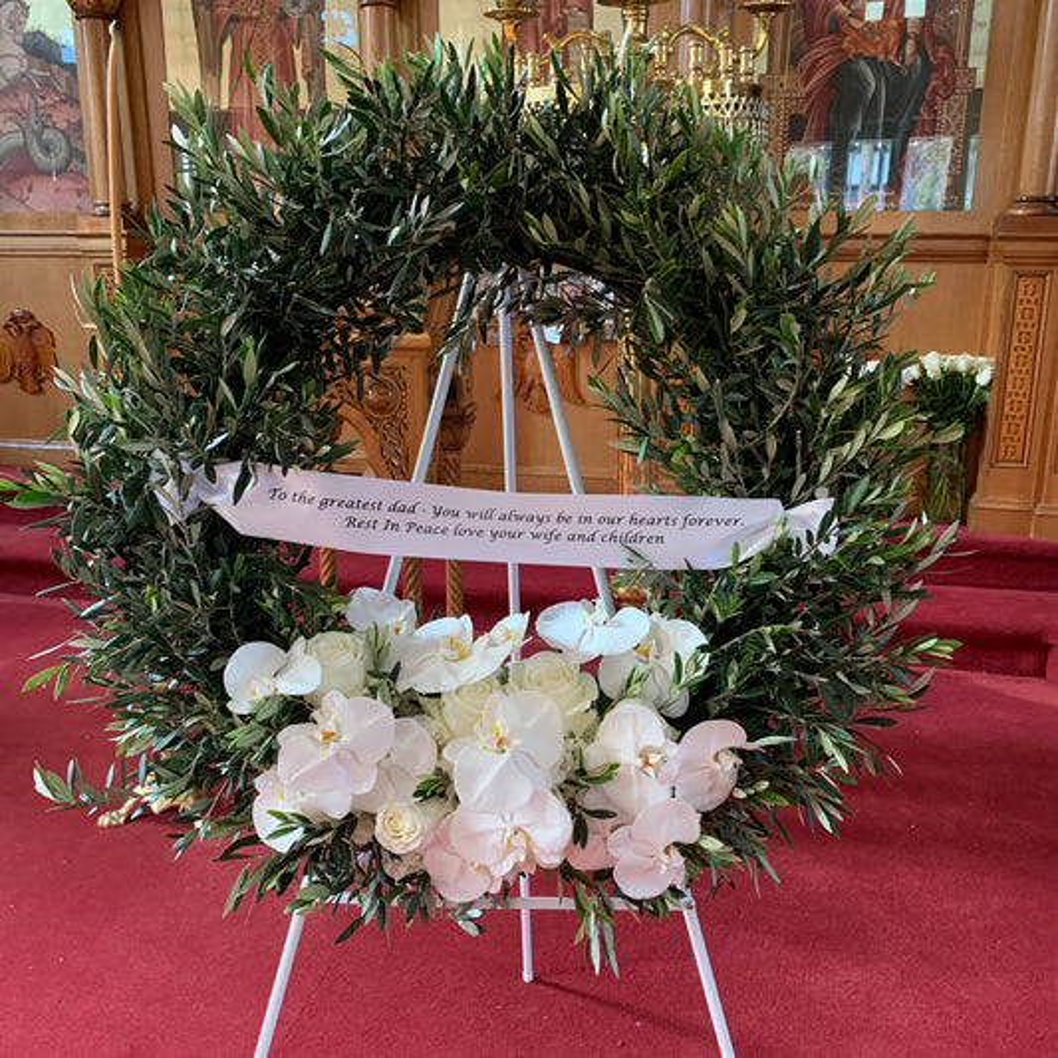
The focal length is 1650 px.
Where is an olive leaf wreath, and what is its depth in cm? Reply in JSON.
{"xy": [675, 394], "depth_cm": 151.9}
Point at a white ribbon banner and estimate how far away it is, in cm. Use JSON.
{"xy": [497, 523], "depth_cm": 150.3}
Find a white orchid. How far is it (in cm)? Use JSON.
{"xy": [451, 654], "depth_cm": 144.3}
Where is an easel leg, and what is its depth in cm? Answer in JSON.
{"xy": [433, 421], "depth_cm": 157.3}
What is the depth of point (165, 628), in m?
1.441
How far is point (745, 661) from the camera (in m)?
1.413
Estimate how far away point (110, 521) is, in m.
1.446
